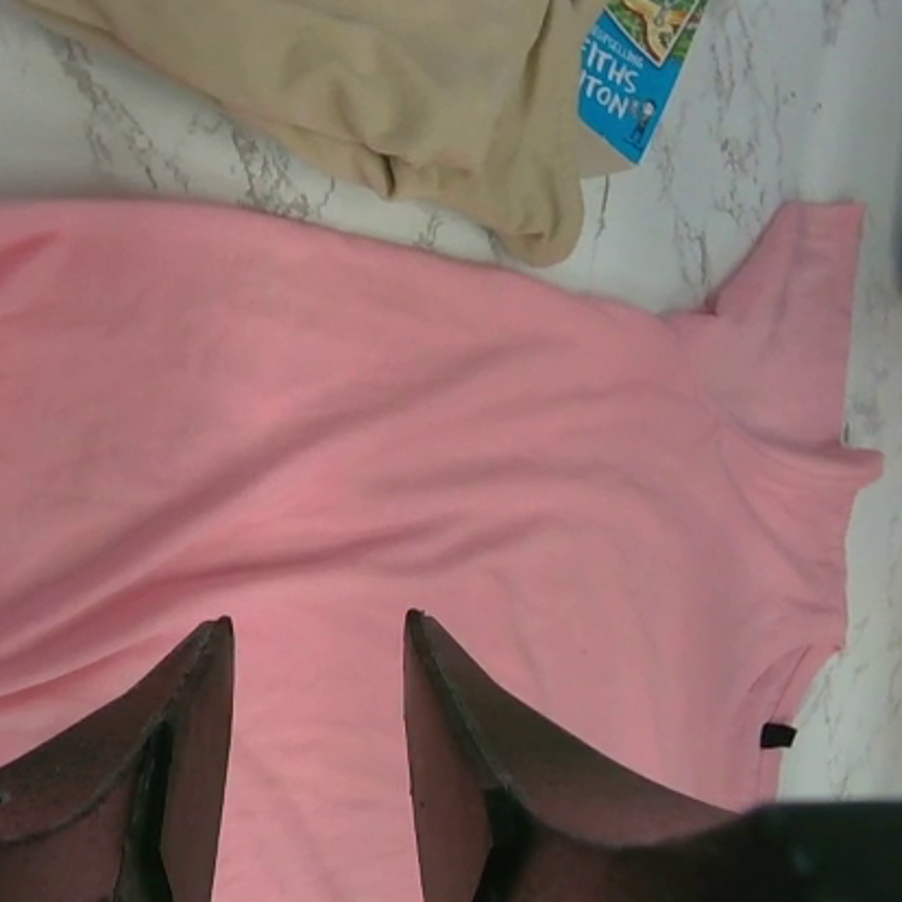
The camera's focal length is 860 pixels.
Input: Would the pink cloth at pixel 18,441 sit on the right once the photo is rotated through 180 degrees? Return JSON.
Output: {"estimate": "yes"}
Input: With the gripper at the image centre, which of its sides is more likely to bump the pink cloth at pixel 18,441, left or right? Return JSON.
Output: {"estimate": "left"}
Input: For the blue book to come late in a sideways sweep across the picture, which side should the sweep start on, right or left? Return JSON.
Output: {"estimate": "left"}
